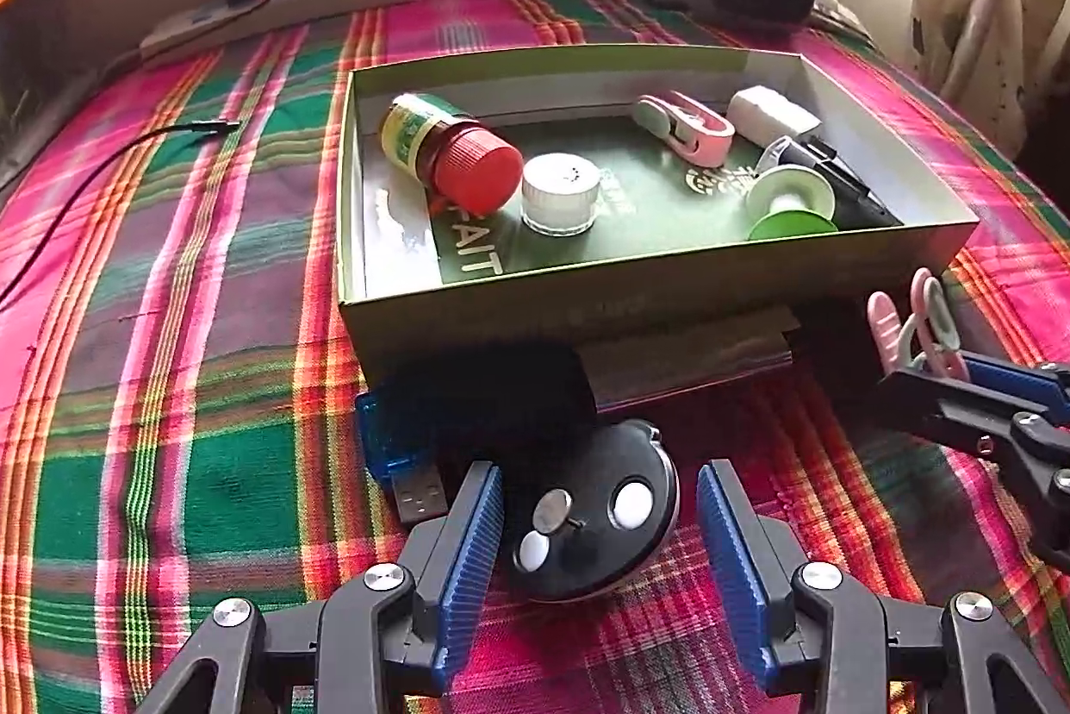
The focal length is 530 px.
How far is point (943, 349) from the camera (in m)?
0.129
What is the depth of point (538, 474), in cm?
12.0
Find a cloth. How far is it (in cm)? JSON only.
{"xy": [166, 406], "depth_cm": 12.7}
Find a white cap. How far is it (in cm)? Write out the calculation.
Pixel: (562, 192)
Opposite edges: (520, 190), (598, 199)
Apparent span = √((598 − 520)² + (199 − 190)²) = 79 px
Physical span ≈ 2.7 cm
Distance from the camera = focal length × physical span ÷ apparent span = 530 × 2.7 ÷ 79 = 18.1 cm
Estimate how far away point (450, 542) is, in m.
0.087
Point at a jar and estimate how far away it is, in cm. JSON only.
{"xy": [446, 153], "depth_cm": 16.9}
